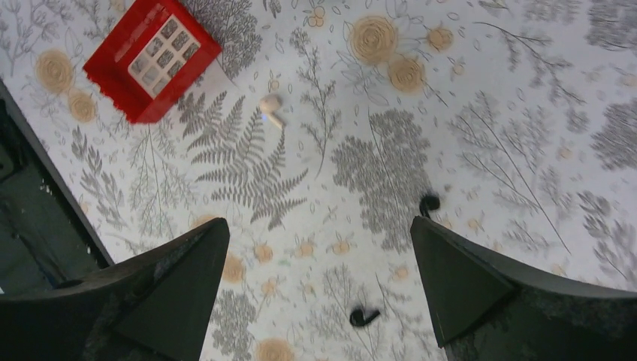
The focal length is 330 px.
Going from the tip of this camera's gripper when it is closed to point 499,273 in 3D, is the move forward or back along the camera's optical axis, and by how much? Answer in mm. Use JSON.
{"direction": "back", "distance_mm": 68}

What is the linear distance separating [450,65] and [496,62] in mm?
37

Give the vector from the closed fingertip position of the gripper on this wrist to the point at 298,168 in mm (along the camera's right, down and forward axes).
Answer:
(-21, -33, 154)

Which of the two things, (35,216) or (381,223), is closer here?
(381,223)

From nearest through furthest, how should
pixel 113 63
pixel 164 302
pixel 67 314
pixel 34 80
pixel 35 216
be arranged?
pixel 67 314 < pixel 164 302 < pixel 113 63 < pixel 34 80 < pixel 35 216

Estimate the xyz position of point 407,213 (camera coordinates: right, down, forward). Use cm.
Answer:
(8.0, 2.7, 30.1)

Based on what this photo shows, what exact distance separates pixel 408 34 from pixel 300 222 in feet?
0.63

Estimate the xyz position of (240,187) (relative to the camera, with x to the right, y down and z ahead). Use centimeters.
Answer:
(-7.8, 0.3, 31.3)

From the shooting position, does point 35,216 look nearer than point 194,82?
No

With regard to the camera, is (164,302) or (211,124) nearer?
(164,302)

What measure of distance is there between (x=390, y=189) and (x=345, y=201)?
0.04 m

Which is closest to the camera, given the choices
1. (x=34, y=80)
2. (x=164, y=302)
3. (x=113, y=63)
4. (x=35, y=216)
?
(x=164, y=302)

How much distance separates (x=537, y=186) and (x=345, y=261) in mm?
185

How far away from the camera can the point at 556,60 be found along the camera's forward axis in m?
0.27

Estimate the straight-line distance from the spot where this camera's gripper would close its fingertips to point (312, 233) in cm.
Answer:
16.7

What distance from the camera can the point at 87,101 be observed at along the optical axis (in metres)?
0.31

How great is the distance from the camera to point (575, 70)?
265 mm

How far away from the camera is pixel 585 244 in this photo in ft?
0.95

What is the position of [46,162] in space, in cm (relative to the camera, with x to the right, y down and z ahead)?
(-28.1, -2.3, 32.9)

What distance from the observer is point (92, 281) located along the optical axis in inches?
3.05

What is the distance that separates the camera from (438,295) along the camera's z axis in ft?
0.38

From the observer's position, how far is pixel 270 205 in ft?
1.03

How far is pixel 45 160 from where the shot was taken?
32.9 cm

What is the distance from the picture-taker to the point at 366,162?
29.6cm

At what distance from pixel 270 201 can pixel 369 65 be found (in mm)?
154

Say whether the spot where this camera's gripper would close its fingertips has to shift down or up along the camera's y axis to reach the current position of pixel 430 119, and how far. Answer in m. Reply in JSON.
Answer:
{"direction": "up", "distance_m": 0.074}
